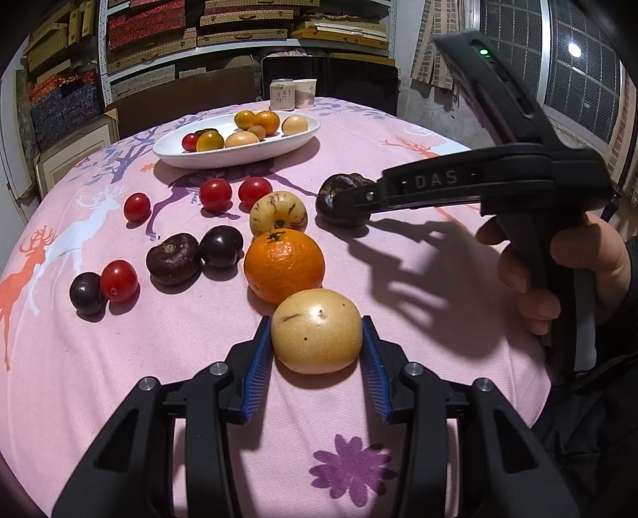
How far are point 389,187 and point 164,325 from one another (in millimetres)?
150

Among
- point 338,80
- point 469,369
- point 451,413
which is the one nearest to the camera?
point 451,413

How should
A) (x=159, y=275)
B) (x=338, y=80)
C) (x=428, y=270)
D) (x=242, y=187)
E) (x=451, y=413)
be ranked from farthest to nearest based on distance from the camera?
(x=338, y=80) > (x=242, y=187) > (x=428, y=270) > (x=159, y=275) > (x=451, y=413)

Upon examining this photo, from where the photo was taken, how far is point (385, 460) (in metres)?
0.076

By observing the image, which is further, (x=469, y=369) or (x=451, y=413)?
(x=469, y=369)

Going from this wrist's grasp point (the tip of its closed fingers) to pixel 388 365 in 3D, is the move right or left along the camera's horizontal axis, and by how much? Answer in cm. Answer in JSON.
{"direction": "right", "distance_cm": 2.6}

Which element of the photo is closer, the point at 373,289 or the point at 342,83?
the point at 373,289

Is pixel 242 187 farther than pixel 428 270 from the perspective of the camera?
Yes

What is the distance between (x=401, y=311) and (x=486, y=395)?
84mm

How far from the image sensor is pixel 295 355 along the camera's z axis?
0.324 feet

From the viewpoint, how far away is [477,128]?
43.19 inches

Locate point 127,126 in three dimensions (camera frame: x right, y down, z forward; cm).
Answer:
(-103.6, -74.8, 89.3)

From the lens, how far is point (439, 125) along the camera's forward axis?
52.96 inches

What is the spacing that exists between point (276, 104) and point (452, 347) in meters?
0.639

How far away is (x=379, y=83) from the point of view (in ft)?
4.380

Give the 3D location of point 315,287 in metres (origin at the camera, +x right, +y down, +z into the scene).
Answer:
(0.000, 0.014, 0.134)

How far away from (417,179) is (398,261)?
0.267ft

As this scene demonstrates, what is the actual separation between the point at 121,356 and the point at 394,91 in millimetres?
1988

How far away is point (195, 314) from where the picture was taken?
13.5cm

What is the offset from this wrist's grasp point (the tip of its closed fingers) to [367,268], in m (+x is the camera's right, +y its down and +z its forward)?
(0.036, -0.031, 0.035)

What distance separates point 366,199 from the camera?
157mm

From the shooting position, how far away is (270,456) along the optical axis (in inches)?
3.11

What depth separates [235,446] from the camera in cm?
8.1

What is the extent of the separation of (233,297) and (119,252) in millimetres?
132

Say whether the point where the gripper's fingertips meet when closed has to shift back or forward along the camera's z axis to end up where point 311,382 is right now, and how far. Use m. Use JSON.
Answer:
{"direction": "back", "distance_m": 0.023}

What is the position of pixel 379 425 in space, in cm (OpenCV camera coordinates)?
(2.9, 7.3, 9.0)

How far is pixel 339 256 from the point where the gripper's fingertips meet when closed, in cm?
6.1
